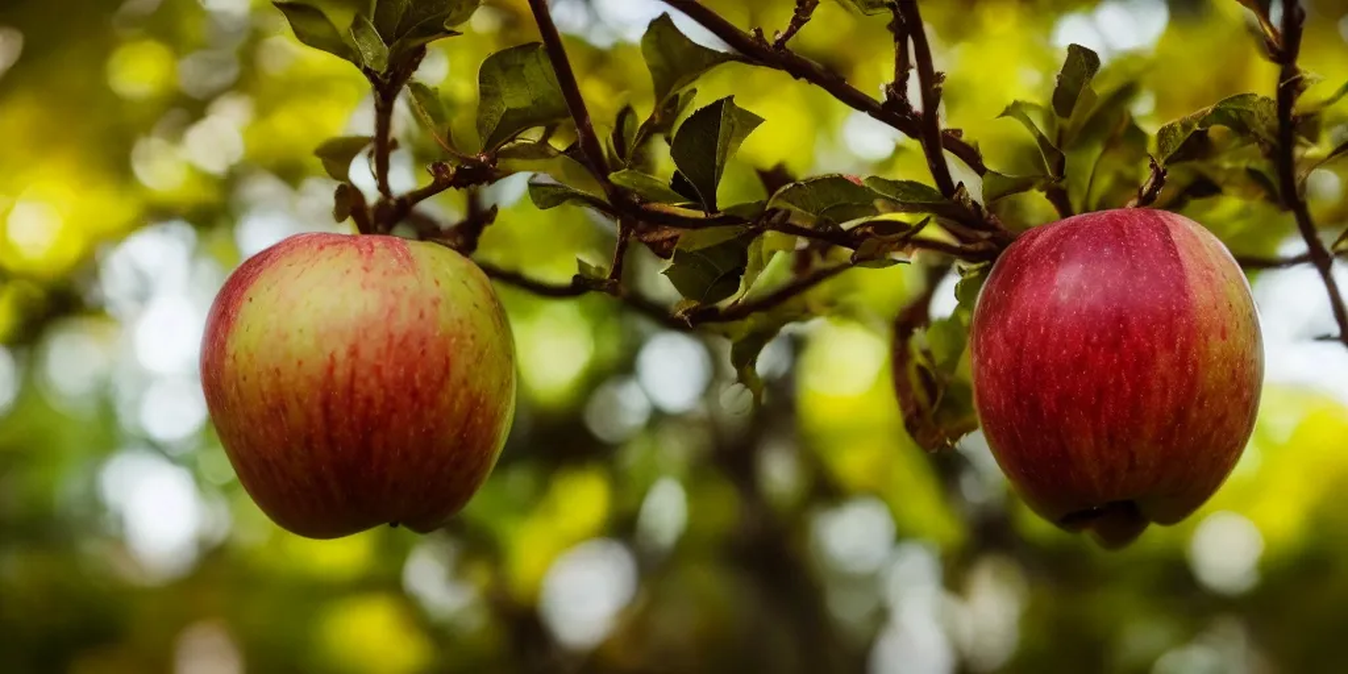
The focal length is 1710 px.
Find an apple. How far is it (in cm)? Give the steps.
Location: (1115, 369)
Edge pixels: (1110, 546), (1123, 209)
Size in pixels = √((1123 - 1110)² + (546 - 209)²) = 337 px
Physical size ≈ 8.3 cm
Depth = focal length × physical size / size in pixels = 1710 × 8.3 / 337 = 42.1 cm
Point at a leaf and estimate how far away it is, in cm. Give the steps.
Location: (711, 145)
Edge pixels: (691, 184), (733, 98)
Size in pixels = √((733 - 691)² + (184 - 98)²) = 96 px
Physical size ≈ 2.3 cm
Depth = focal length × physical size / size in pixels = 1710 × 2.3 / 96 = 41.0 cm
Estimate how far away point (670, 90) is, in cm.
42.5
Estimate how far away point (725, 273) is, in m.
0.423
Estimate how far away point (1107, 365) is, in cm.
41.3
